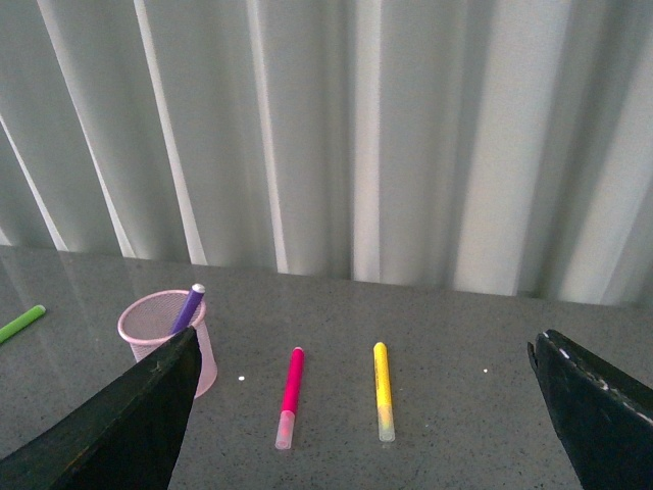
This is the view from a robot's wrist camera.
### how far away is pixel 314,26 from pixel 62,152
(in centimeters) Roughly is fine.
50 cm or so.

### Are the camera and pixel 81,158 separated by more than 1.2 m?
Nope

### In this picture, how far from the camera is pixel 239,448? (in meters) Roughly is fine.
Maybe 0.41 m.

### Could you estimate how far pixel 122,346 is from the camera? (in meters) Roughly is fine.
About 0.55 m.

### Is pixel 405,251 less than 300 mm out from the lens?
Nope

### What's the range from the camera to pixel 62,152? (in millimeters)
About 701 mm.

